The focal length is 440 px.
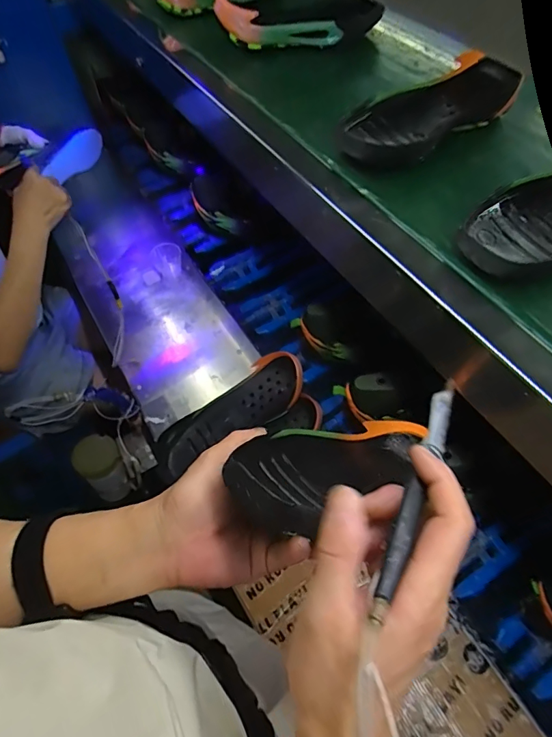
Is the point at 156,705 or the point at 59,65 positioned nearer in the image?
the point at 156,705

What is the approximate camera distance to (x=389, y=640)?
0.678 ft

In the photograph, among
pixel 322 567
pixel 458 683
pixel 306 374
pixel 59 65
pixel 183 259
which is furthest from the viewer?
pixel 59 65

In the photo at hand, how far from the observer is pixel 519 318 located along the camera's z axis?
0.363 meters

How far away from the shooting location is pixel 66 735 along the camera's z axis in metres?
0.213

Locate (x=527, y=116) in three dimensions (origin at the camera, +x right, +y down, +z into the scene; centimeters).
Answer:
(26.7, -26.7, 46.9)

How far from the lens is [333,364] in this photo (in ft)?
2.693

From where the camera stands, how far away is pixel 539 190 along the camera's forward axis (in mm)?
406

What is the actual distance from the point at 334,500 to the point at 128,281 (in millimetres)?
797

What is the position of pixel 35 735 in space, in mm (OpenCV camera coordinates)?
(-114, 174, 210)

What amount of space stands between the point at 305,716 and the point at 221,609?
40.7cm

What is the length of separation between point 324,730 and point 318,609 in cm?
5.4

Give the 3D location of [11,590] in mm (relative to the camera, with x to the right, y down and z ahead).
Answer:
(-178, 150, 298)

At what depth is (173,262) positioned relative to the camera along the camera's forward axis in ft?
2.977

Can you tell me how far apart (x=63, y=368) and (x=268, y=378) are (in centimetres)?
49.9

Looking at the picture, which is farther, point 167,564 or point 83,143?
point 83,143

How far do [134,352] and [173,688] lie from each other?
25.55 inches

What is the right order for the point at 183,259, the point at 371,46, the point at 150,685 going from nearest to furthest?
the point at 150,685
the point at 371,46
the point at 183,259

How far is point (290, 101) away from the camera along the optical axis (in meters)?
0.627

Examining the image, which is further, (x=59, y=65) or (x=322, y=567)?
(x=59, y=65)

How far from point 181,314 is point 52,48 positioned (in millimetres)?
667

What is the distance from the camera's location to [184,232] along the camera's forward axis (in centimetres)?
102.4

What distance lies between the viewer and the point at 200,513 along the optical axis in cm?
31.5
